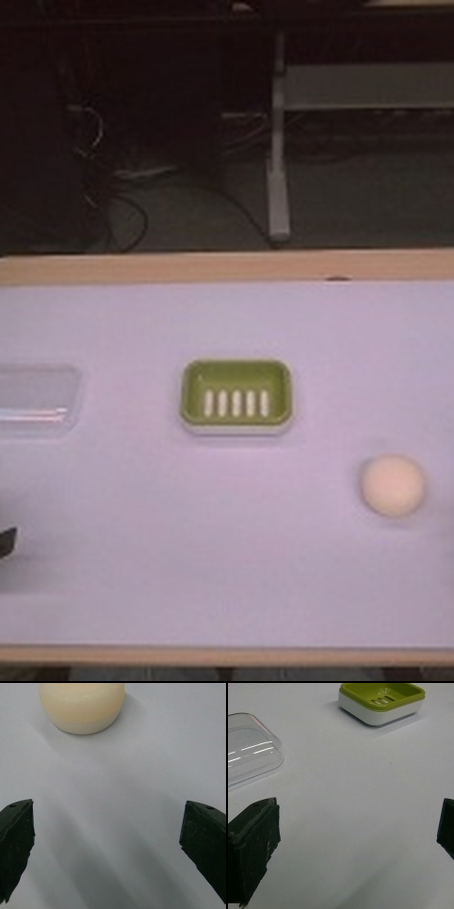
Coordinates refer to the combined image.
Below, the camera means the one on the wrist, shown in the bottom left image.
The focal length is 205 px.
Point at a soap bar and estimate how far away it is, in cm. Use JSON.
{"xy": [82, 705], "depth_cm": 14.0}
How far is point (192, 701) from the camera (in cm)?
17.2
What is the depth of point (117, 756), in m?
0.154
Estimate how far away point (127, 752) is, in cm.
15.5
